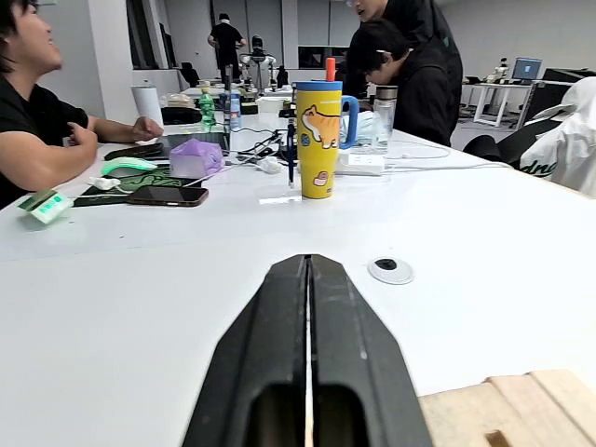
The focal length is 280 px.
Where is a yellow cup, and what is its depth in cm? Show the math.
Pixel: (319, 100)
Endpoints: (327, 82), (327, 196)
Size in the image = 196 − 82 = 114 px
Real size ≈ 19.6 cm
Depth = focal length × real size / size in the image = 280 × 19.6 / 114 = 48.1 cm
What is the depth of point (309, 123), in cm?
50.0
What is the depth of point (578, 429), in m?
0.178
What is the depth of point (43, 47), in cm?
74.2
